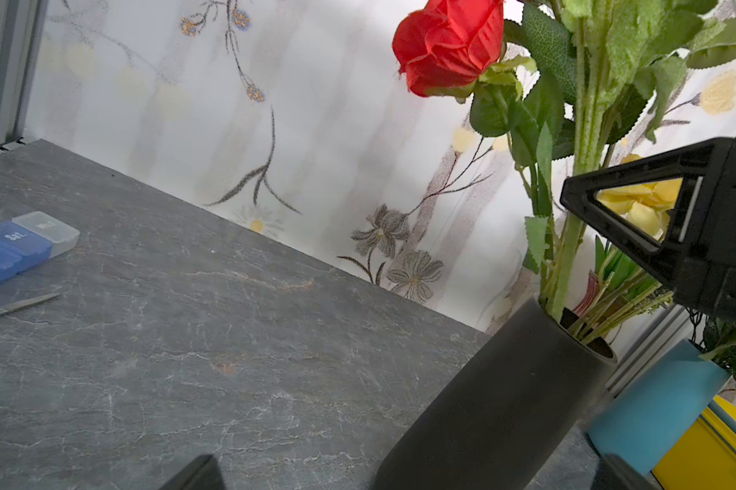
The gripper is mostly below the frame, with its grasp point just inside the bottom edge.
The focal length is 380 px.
Along the gripper's pointing direction, the black vase lies ahead of the fingertips by 11.5cm.
To center on the black vase, the arm must translate right.
